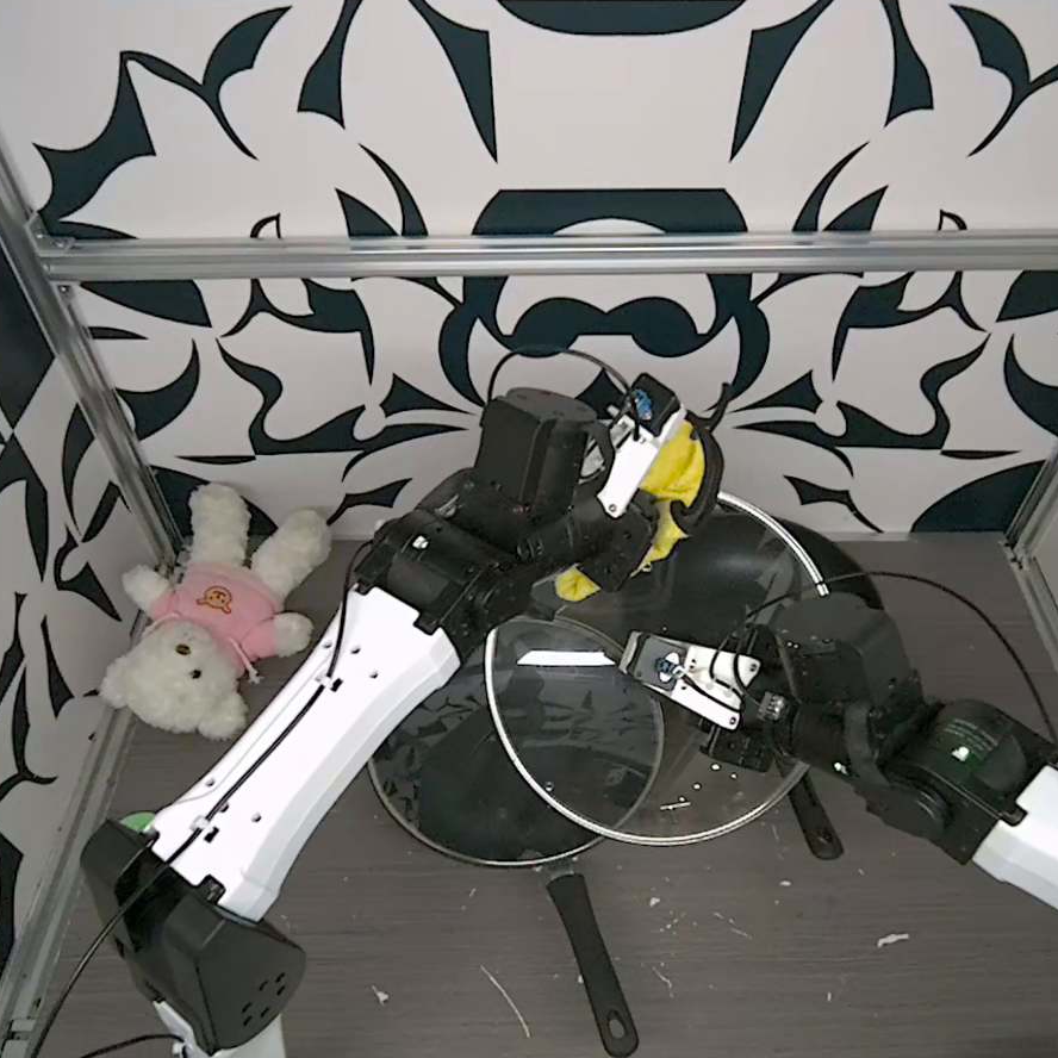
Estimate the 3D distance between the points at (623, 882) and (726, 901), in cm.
10.5
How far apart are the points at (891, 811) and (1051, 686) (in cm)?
72.6
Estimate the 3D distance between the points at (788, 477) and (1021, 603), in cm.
35.0
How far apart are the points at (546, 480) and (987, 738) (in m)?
0.295
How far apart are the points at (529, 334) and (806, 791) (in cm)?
59.4
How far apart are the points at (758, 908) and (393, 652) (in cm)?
57.6
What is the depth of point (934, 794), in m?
0.501
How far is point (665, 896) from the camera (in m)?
0.920
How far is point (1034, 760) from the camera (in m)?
0.502
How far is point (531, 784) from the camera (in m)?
0.755
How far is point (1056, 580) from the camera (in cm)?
124.6
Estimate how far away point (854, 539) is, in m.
1.266
